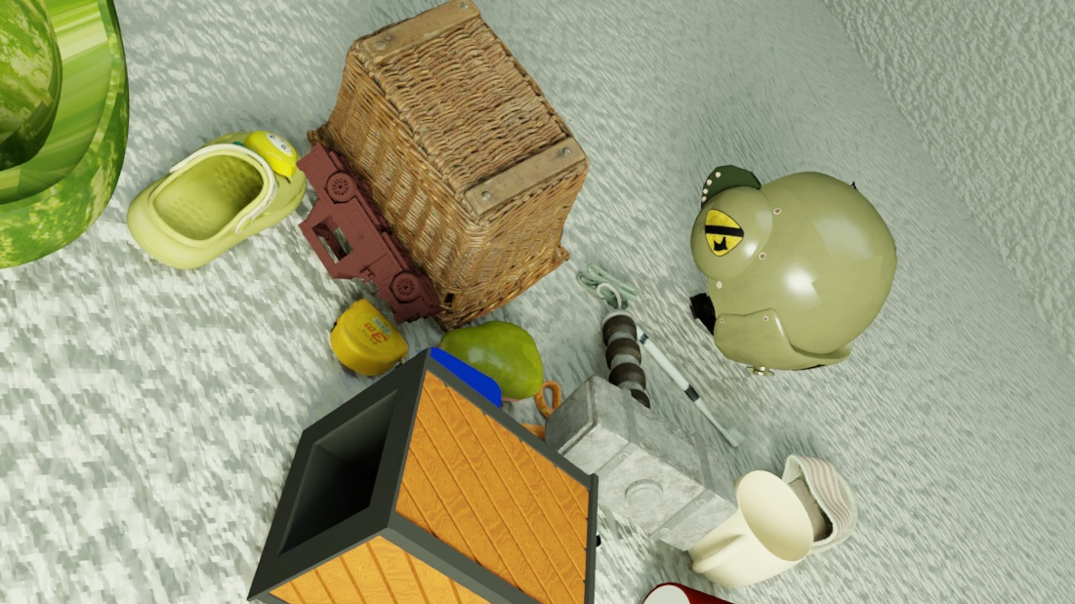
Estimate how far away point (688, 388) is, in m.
1.052
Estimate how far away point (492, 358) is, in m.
0.814
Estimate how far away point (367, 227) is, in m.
0.748
